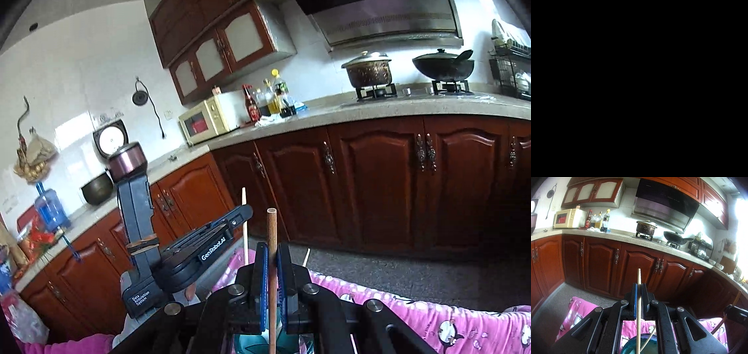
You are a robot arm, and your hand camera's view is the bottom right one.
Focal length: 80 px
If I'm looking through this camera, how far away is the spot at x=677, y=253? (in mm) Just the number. 740
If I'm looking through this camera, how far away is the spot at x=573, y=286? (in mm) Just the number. 907
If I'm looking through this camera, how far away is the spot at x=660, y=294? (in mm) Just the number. 944
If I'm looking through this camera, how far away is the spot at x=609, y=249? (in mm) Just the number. 734
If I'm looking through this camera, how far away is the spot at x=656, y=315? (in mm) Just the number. 64
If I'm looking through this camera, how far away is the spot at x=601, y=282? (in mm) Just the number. 872
